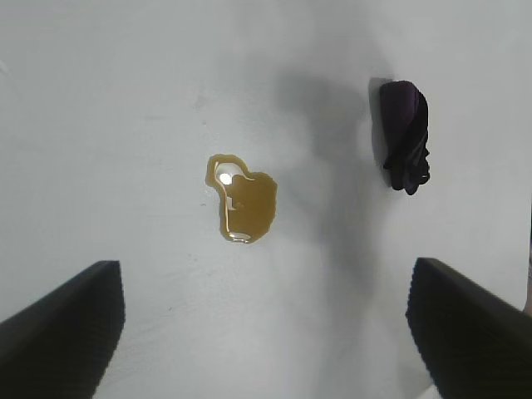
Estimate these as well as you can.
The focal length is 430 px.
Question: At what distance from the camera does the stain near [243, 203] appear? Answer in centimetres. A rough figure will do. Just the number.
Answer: 33

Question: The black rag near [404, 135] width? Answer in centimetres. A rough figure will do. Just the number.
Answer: 4

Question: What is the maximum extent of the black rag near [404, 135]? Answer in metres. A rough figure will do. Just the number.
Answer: 0.11

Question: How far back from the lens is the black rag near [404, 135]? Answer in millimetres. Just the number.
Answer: 401

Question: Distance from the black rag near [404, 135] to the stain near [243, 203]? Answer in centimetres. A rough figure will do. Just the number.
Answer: 17

